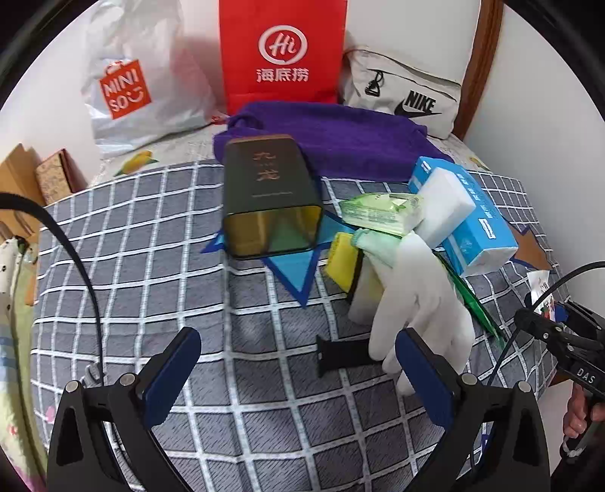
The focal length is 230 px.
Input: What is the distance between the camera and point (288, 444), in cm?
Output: In this image, the depth of point (288, 444) is roughly 12.3 cm.
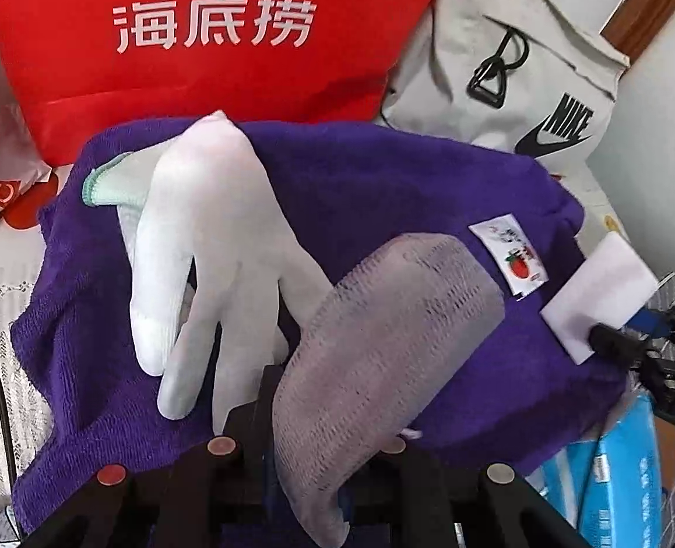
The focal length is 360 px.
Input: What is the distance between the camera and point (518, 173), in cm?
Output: In this image, the depth of point (518, 173) is roughly 26.5 cm.
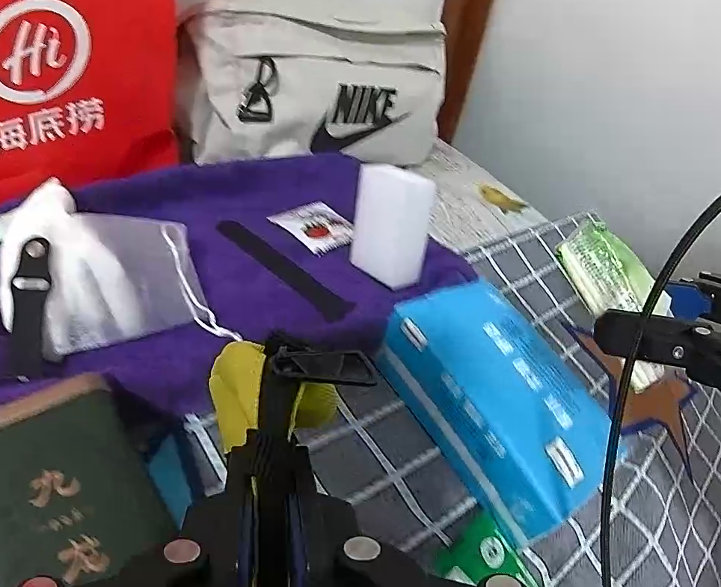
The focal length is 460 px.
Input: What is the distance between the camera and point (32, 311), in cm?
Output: In this image, the depth of point (32, 311) is roughly 21.3 cm.
